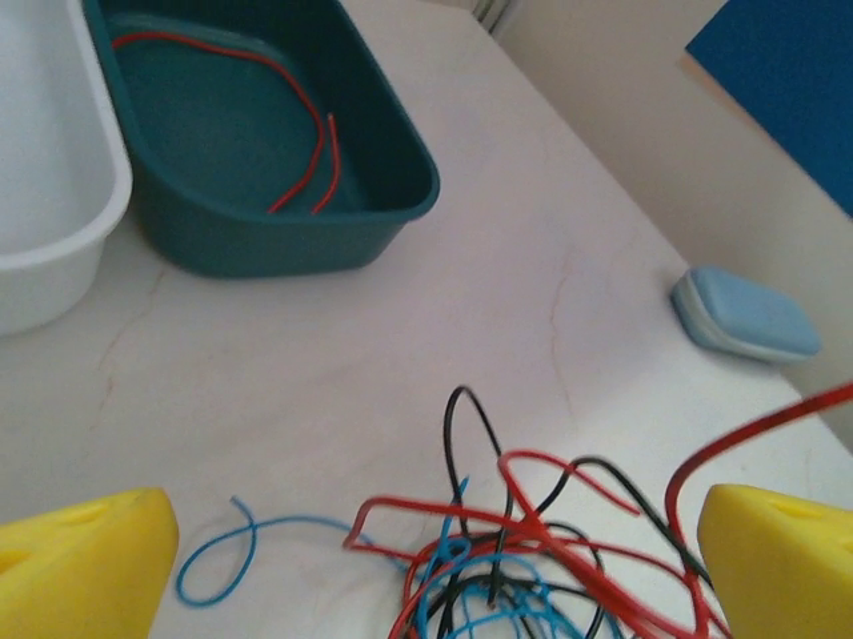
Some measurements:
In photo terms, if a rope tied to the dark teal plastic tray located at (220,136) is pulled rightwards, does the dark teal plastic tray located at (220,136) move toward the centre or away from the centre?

Toward the centre.

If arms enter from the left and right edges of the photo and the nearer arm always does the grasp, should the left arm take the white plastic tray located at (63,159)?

Yes.

